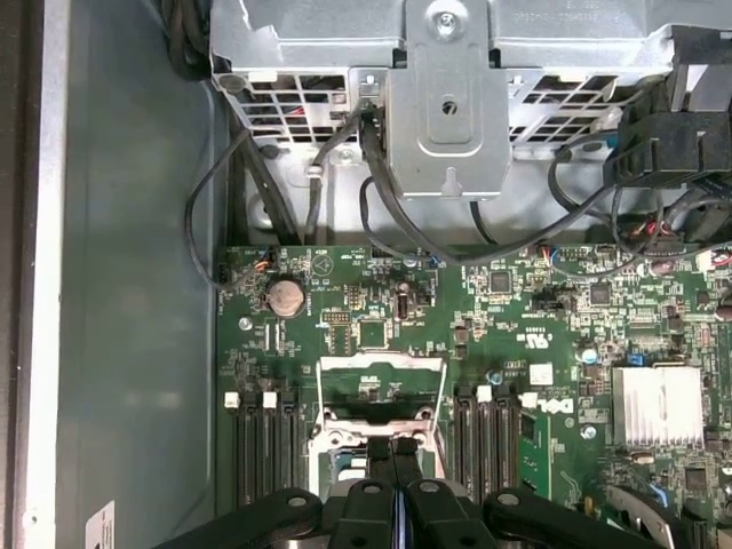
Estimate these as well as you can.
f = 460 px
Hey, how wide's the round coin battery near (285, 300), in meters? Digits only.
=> 0.021
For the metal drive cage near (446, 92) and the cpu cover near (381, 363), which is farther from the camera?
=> cpu cover
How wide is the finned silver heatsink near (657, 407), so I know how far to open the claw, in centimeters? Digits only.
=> 4.7
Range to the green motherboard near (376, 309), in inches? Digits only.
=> 10.2
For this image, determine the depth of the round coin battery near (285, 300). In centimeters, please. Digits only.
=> 25.4
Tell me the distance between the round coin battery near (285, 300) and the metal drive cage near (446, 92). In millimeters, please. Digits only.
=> 137
